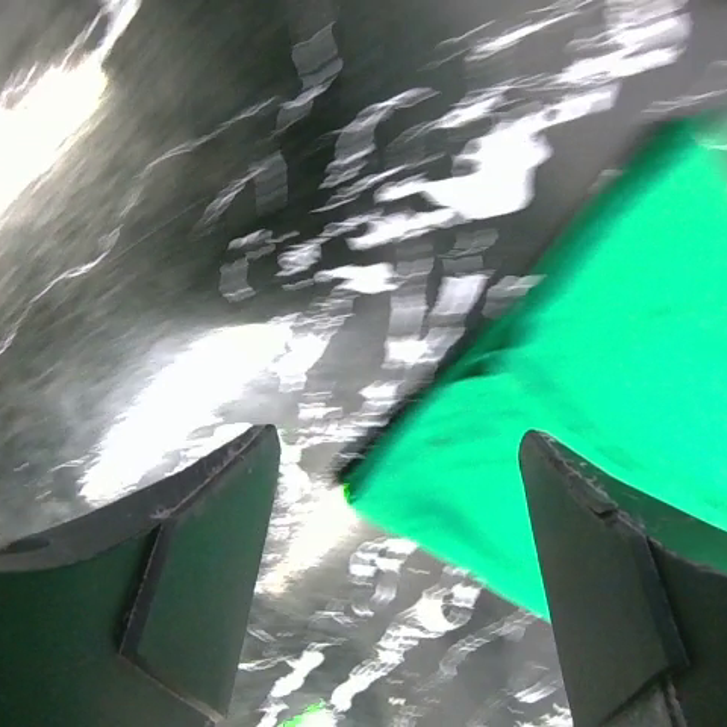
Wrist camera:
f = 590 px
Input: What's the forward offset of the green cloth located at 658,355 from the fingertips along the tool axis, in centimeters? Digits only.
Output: 11.0
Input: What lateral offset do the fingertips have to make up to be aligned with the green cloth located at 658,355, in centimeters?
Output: right 12.4
